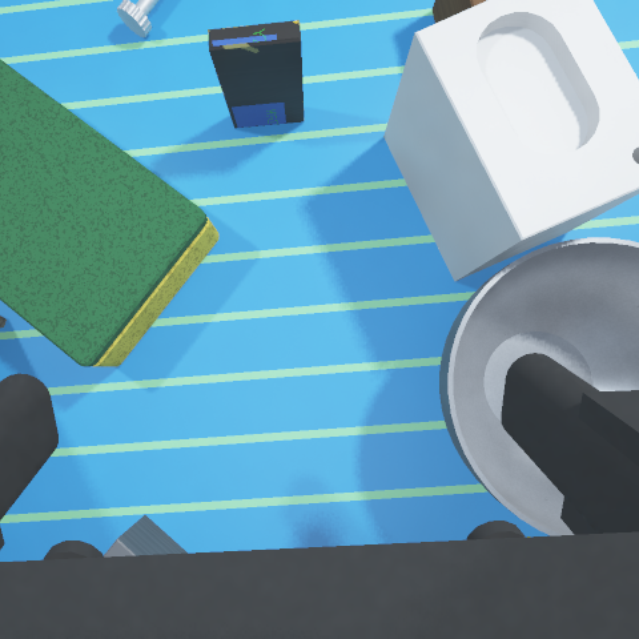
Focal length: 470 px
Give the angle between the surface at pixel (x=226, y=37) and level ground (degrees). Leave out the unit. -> 1
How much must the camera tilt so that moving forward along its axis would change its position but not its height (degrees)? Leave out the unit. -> 84
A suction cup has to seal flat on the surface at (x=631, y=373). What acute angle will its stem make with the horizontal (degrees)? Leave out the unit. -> 47
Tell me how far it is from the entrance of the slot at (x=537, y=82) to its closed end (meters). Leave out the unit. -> 0.006
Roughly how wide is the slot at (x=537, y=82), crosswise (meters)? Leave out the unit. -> 0.024
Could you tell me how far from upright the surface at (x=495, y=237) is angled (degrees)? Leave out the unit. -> 0
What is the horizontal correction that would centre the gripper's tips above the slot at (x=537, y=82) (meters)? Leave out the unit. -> 0.112
